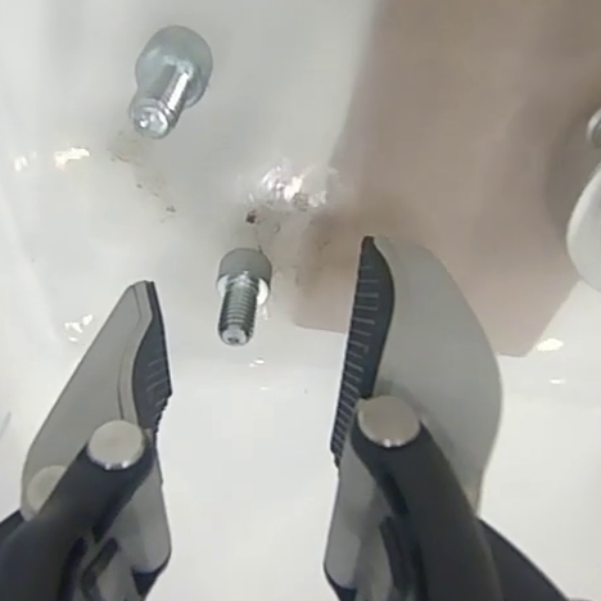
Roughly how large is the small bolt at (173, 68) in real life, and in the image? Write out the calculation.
Actual size ≈ 1.9 cm
Endpoints: (135, 127), (197, 34)
Size in the image = √((197 − 135)² + (127 − 34)²) = 112 px
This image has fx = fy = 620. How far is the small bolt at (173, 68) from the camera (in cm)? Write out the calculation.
Depth = focal length × actual size ÷ size in the image = 620 × 1.9 ÷ 112 = 10.5 cm
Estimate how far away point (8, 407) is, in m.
0.189
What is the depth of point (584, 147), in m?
0.113
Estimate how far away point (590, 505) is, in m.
0.216
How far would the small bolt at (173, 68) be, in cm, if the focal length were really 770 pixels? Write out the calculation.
Depth = focal length × actual size ÷ size in the image = 770 × 1.9 ÷ 112 = 13.1 cm
